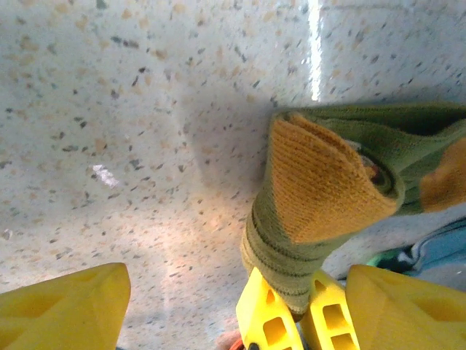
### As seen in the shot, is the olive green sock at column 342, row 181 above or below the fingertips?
In the shot, the olive green sock at column 342, row 181 is above the fingertips.

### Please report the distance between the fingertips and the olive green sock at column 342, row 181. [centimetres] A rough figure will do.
Distance is 5 cm.

